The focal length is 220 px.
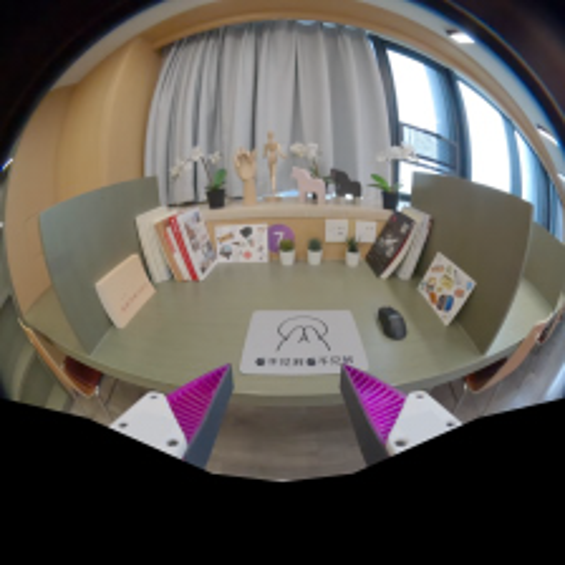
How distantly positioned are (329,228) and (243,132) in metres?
0.68

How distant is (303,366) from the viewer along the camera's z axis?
0.41 m

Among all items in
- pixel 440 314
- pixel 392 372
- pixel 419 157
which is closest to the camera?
pixel 392 372

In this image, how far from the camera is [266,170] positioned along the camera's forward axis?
1.00 metres

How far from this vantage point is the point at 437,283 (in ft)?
1.81

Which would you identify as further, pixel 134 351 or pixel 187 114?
pixel 187 114

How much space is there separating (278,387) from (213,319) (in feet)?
0.87

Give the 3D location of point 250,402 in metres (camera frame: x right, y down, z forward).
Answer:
(-0.060, 0.227, 0.369)

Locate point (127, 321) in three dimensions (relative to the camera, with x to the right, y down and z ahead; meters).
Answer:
(-0.457, 0.117, 0.521)

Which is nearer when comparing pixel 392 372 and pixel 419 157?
pixel 392 372

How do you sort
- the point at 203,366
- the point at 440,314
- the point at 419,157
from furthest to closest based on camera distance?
the point at 419,157, the point at 440,314, the point at 203,366

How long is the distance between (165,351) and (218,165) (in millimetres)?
979

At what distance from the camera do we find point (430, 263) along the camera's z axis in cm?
63.5

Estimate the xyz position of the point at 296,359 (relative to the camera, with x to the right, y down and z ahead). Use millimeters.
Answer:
(27, 156, 425)

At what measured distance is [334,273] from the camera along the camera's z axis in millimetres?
752

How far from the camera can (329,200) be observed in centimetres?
91.2

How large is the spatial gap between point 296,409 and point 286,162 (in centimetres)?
128.8

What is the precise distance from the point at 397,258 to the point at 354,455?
882 mm

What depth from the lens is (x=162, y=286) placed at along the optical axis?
2.324 feet

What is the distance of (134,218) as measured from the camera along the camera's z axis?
24.06 inches

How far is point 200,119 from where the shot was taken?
2.816 feet

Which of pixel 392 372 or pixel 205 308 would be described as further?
pixel 205 308

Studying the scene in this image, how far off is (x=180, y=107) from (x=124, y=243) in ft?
2.81
